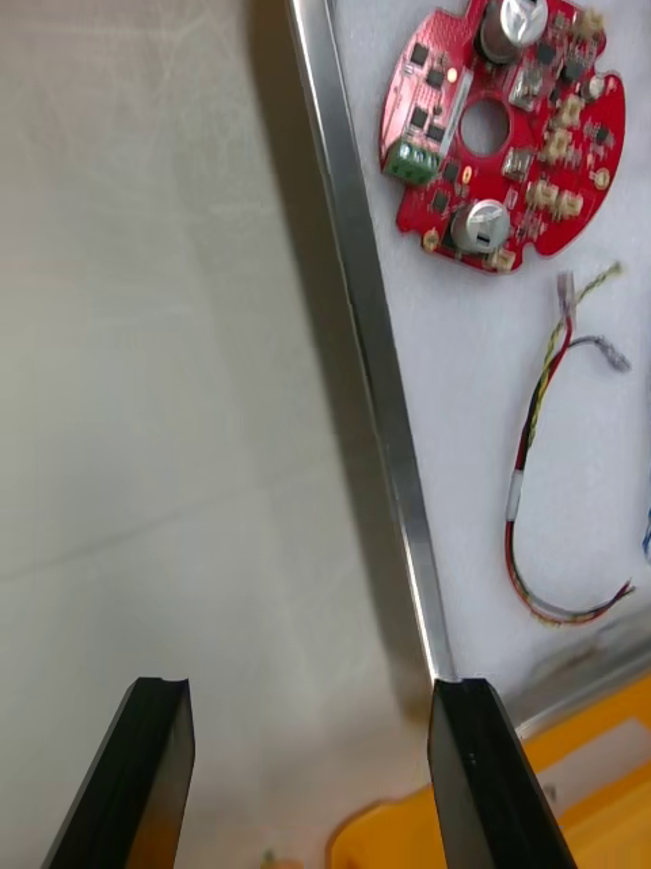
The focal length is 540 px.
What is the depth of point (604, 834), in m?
0.242
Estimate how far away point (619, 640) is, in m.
0.307
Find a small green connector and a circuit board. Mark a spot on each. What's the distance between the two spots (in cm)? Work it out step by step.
Small green connector: at (406, 160), depth ≈ 18.5 cm
Circuit board: at (563, 143), depth ≈ 19.4 cm
Gap across the image ≈ 6.1 cm
Depth gap = 19.4 - 18.5 = 0.9 cm
Distance = √(gap across the image² + depth gap²) = √(6.1² + 0.9²) = 6.2 cm
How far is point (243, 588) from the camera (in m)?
0.212
